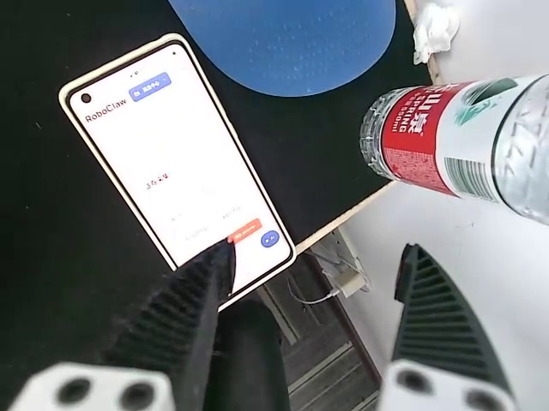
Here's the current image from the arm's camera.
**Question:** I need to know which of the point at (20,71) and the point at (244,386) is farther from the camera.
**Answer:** Of the point at (20,71) and the point at (244,386), the more distant from the viewpoint is the point at (244,386).

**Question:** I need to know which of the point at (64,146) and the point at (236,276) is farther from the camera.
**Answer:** Of the point at (64,146) and the point at (236,276), the more distant from the viewpoint is the point at (236,276).

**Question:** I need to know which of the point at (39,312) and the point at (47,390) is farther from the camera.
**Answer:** Of the point at (39,312) and the point at (47,390), the more distant from the viewpoint is the point at (39,312).

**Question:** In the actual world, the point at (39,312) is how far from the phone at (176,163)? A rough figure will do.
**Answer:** The vector from the point at (39,312) to the phone at (176,163) has a length of 120 mm.

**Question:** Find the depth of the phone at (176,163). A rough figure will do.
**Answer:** Along the camera's viewing axis, the phone at (176,163) is 235 mm out.

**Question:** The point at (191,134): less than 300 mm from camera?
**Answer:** yes

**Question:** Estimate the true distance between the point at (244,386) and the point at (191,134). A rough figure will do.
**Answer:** The distance from the point at (244,386) to the point at (191,134) is 543 mm.

